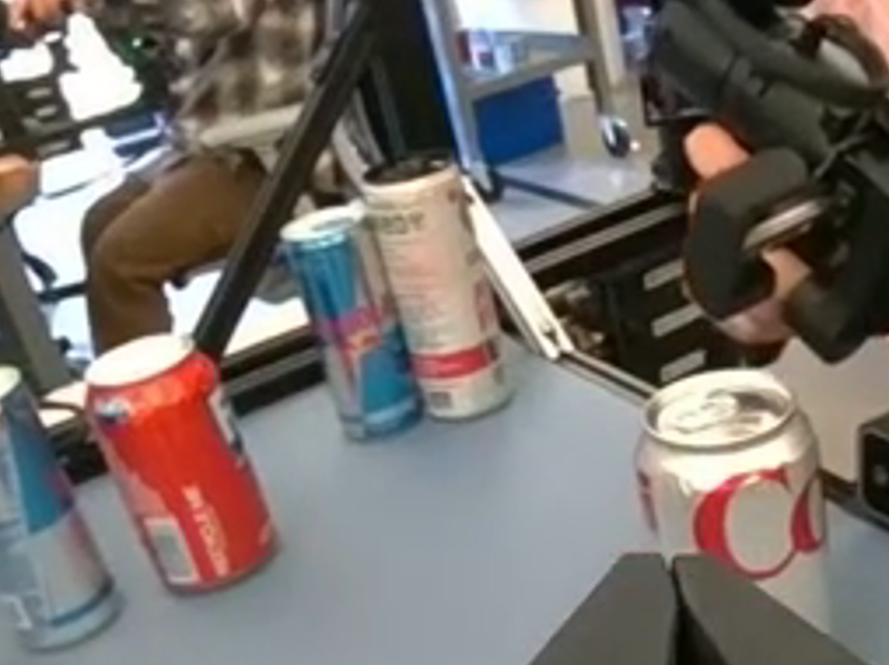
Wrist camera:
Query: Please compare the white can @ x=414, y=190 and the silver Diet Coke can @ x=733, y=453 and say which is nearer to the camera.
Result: the silver Diet Coke can
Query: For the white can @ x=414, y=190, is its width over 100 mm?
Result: no
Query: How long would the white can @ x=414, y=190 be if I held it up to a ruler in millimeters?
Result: 158 mm
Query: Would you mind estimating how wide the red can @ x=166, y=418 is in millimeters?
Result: 62 mm
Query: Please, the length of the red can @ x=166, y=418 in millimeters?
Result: 131 mm
